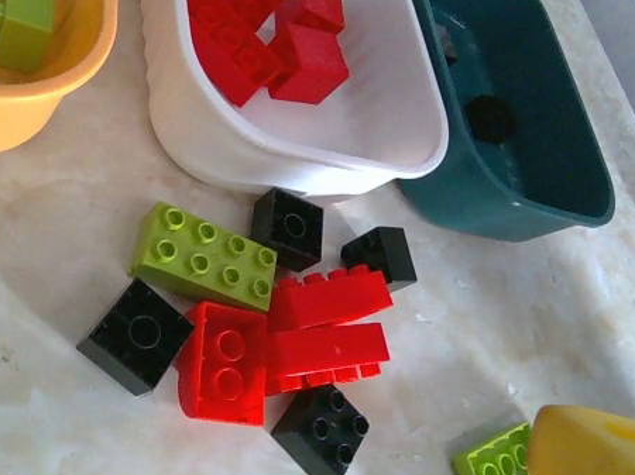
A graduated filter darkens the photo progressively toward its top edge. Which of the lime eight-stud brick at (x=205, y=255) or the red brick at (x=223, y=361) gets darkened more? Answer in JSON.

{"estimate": "the lime eight-stud brick"}

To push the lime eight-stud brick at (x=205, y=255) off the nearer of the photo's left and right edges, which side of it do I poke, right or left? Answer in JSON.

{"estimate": "right"}

